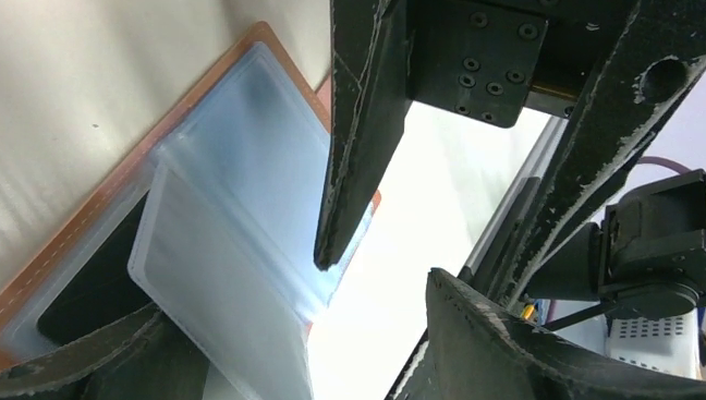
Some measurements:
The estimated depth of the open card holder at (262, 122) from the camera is 7.1 inches.
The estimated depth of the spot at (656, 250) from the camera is 12.1 inches.
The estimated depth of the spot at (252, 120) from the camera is 6.9 inches.
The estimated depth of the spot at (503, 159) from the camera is 16.3 inches.
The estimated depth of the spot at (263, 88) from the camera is 7.2 inches.
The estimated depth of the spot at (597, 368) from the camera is 2.9 inches.
